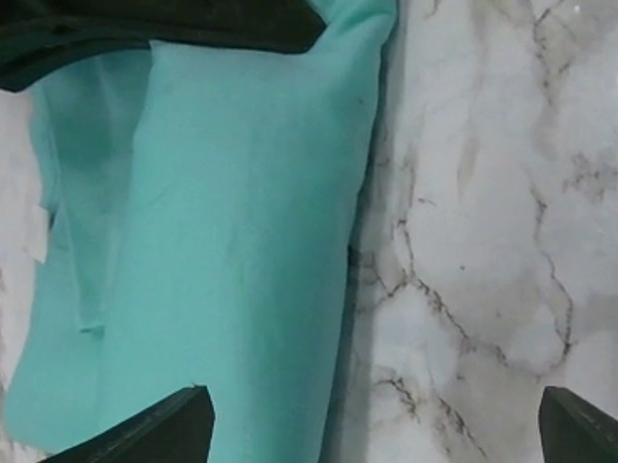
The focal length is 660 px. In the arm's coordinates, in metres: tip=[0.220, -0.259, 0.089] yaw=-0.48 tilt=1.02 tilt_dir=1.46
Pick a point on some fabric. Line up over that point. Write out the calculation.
Fabric: pixel (202, 171)
Going straight down, the gripper lands at: (495, 386)
Gap right in the image ≈ -0.073 m
Gap up in the image ≈ 0.068 m
Image right, in the arm's axes = (cos(yaw), sin(yaw)) = (cos(-0.48), sin(-0.48)) = (0.887, -0.462)
Image up, in the arm's axes = (-sin(yaw), cos(yaw)) = (0.462, 0.887)
Move = gap right × image right + gap up × image up = -0.073 × (0.887, -0.462) + 0.068 × (0.462, 0.887) = (-0.033, 0.094) m
Goal = tip + move = (0.220, -0.259) + (-0.033, 0.094) = (0.187, -0.165) m
Length of the move = √((-0.033)² + 0.094²) = 0.100 m
Lined up already (within 0.02 m)? 0.100 ≥ 0.02, so no
